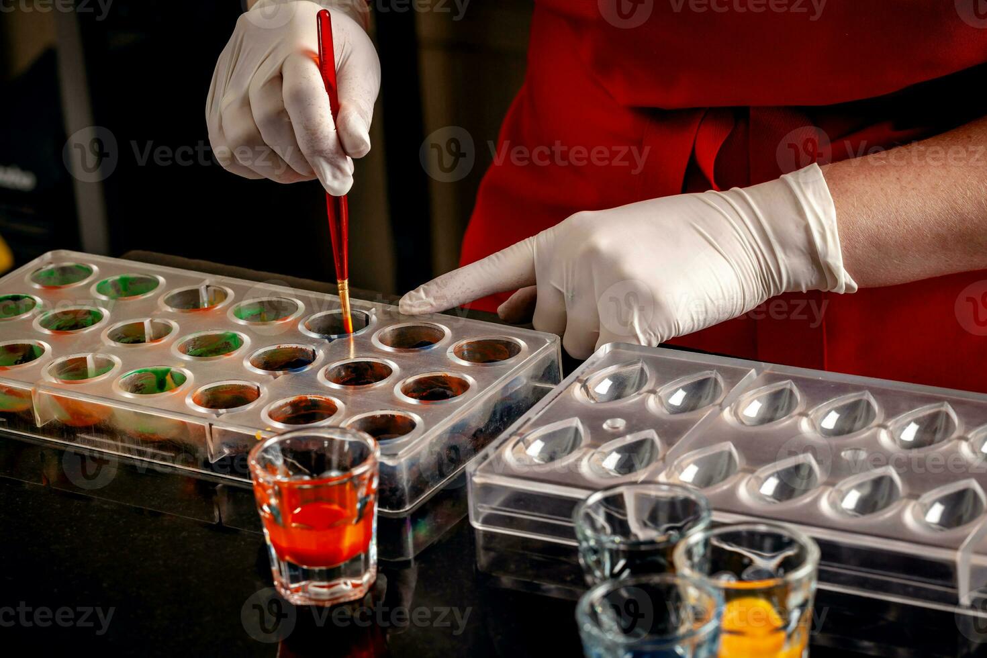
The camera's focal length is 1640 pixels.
**For this photo, is the shot glass with red liquid at (319, 512) or the white latex glove at (661, 264) closer to the camera?**
shot glass with red liquid

**What is the distance between the camera and the red paintbrush handle at (334, 104), in millimeters? Leave out the unit.**
830

**what is distance of the spot at pixel (100, 337) to the camera
Use millimeters. Leave out the unit.**
772

**Camera distance of the spot at pixel (305, 413), in millimeters? Leave out the unit.**
706

**How far does the camera sit from the spot at pixel (33, 312), in millimeters? Leave out the unit.**
800

**What depth would a depth sensor at the camera report for the spot at pixel (125, 419), in millimeters? Leave out the unit.**
708

**How far does the red paintbrush handle at (334, 104) sit from the white latex glove at (661, 264), in millimeters? Leave out the unit.**
186

